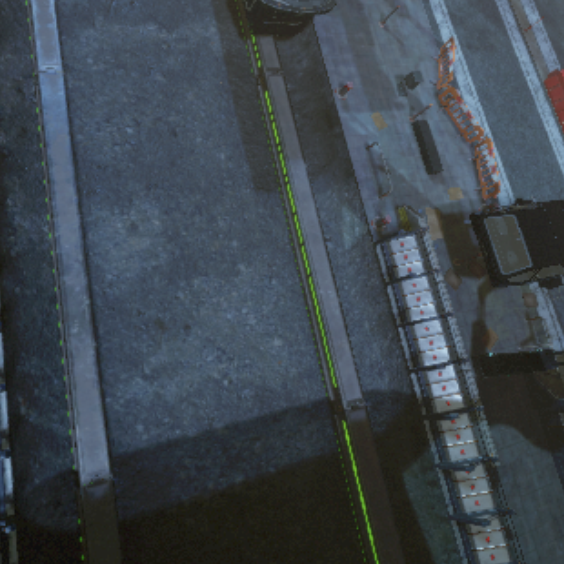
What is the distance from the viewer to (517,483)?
692 inches

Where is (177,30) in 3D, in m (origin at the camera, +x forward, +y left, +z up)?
(17.14, 3.33, 7.99)

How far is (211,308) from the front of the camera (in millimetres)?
16002

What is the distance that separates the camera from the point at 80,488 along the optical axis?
526 inches

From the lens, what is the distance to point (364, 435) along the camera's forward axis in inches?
643

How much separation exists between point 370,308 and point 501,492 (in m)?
5.84

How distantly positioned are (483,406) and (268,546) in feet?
20.8

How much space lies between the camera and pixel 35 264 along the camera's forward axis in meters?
14.1

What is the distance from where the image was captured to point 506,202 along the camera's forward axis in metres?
19.8

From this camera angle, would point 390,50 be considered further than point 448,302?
Yes

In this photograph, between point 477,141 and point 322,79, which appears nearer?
point 322,79

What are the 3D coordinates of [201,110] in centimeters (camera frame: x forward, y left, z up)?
(1695, 248, 528)

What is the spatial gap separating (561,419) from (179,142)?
13.4 m

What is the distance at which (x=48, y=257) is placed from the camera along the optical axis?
47.3ft

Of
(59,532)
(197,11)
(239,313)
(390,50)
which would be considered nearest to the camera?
(59,532)

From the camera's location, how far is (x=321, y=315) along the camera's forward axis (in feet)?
54.3

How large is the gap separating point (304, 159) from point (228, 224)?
10.1ft

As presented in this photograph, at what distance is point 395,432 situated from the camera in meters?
17.1

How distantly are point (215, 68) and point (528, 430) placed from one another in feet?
46.5

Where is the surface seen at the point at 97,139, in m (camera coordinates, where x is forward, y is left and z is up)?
(15.49, 5.14, 4.01)

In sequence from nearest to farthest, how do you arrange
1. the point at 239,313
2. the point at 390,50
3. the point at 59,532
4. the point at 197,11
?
the point at 59,532 < the point at 239,313 < the point at 197,11 < the point at 390,50

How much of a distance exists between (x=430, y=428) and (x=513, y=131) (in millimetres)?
10999

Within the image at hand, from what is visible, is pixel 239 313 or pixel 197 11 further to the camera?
pixel 197 11
